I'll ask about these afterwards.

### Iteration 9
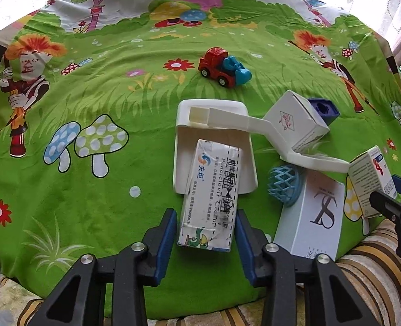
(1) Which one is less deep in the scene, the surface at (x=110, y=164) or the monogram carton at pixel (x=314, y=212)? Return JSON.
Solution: {"answer": "monogram carton at pixel (x=314, y=212)"}
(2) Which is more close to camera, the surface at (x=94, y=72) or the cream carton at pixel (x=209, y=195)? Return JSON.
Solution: {"answer": "cream carton at pixel (x=209, y=195)"}
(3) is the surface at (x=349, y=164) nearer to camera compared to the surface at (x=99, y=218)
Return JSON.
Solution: {"answer": true}
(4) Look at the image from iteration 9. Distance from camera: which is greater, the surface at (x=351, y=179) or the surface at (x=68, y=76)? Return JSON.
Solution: {"answer": "surface at (x=68, y=76)"}
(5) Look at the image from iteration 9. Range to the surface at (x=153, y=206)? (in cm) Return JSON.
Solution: {"answer_cm": 13.3}

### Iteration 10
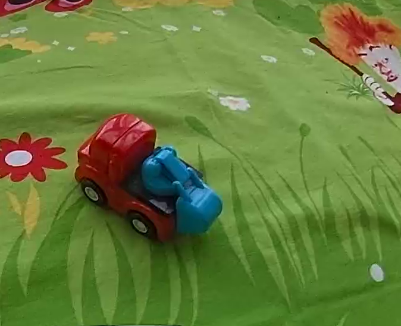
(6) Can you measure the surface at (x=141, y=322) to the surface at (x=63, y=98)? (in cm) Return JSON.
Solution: {"answer_cm": 13.3}

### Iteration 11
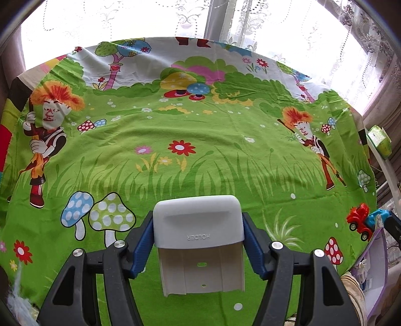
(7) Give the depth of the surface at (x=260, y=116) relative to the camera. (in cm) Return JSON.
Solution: {"answer_cm": 32.8}
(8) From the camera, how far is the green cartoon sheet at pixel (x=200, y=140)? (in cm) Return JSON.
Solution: {"answer_cm": 24.7}
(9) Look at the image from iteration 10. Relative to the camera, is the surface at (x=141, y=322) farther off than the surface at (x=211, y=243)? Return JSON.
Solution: {"answer": false}
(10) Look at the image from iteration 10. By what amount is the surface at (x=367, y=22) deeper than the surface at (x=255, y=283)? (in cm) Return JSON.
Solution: {"answer_cm": 20.5}
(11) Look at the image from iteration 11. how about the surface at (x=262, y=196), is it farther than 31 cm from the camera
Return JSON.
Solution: {"answer": false}
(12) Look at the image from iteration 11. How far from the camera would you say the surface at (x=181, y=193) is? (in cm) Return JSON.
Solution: {"answer_cm": 18.7}
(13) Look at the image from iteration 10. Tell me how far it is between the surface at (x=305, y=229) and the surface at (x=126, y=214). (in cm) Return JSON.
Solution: {"answer_cm": 8.9}
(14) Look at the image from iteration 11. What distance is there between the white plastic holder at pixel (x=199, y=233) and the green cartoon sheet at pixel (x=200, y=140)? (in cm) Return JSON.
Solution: {"answer_cm": 17.8}
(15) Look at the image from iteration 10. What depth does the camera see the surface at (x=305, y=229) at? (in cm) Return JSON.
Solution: {"answer_cm": 17.8}
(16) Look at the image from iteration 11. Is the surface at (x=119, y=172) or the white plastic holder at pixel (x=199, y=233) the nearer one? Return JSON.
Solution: {"answer": "white plastic holder at pixel (x=199, y=233)"}
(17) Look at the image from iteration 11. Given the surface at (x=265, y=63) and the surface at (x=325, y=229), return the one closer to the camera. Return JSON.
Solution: {"answer": "surface at (x=325, y=229)"}
